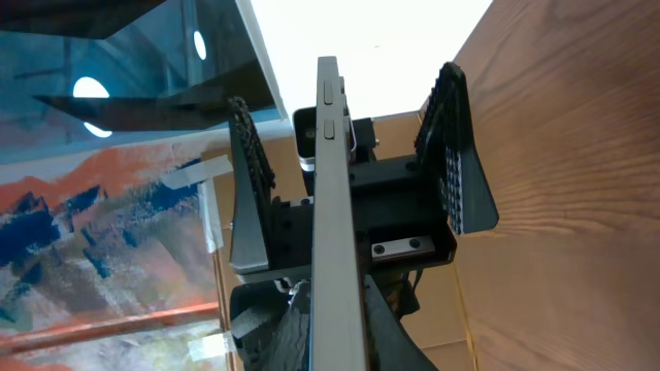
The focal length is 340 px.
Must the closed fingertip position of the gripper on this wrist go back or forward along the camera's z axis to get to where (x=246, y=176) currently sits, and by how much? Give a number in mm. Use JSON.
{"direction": "forward", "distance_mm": 62}

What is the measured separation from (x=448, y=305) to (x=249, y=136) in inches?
32.41

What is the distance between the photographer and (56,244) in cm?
79.0

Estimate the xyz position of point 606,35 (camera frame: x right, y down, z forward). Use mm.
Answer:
(273, -145, 323)

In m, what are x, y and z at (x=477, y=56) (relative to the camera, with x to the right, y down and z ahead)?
(0.257, -0.217, 0.565)

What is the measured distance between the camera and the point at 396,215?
0.19 m

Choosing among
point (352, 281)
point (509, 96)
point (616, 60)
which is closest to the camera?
point (352, 281)

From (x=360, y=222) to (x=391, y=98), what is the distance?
2.161 ft

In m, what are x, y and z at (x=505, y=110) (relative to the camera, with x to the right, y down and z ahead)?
(0.275, -0.113, 0.511)

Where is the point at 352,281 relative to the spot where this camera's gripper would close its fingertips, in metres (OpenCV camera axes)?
(0.006, -0.012, -0.018)

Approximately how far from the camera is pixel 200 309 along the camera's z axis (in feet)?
2.56

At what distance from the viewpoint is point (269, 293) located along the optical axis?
242 mm

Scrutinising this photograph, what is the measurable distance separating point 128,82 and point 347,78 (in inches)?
16.23

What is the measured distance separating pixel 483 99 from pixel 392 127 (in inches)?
13.76

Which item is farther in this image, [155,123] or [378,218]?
[155,123]

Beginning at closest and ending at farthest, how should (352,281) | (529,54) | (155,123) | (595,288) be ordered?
(352,281) < (595,288) < (529,54) < (155,123)

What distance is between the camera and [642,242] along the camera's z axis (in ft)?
1.06

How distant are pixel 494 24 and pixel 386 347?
1.864 feet

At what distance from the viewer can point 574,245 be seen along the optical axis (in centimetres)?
41.3

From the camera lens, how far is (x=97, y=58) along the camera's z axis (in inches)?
21.17

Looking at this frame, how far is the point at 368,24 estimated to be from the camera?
1.656 ft

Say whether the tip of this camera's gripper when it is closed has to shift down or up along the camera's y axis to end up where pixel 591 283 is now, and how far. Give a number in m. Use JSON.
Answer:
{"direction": "down", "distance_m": 0.085}

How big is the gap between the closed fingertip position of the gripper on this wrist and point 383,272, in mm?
93

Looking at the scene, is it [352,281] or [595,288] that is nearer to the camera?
[352,281]

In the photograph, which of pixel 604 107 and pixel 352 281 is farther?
pixel 604 107

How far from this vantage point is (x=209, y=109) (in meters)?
0.77

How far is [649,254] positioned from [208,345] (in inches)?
31.43
